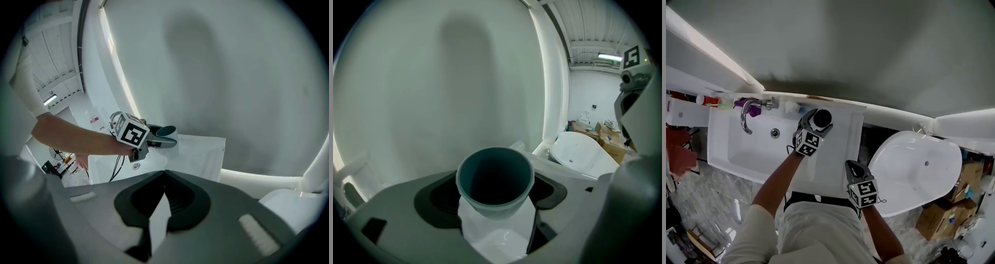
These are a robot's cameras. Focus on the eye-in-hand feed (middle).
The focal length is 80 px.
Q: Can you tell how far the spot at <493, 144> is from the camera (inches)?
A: I'd estimate 15.0 inches.
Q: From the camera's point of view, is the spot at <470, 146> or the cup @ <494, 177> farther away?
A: It would be the spot at <470, 146>.
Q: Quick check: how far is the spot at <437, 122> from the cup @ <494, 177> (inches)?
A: Around 9.2 inches.
